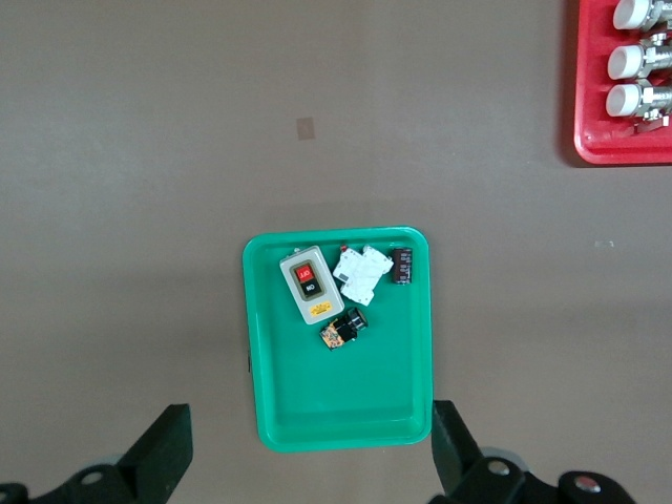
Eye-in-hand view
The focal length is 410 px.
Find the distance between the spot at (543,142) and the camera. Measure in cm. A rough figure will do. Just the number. 58
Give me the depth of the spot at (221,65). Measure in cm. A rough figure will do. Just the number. 56
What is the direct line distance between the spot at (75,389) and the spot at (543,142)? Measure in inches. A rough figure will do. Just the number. 31
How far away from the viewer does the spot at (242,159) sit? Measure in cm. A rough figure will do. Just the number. 58
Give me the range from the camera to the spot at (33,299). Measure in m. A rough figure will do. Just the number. 0.60
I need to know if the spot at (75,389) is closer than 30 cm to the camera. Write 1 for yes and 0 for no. 0
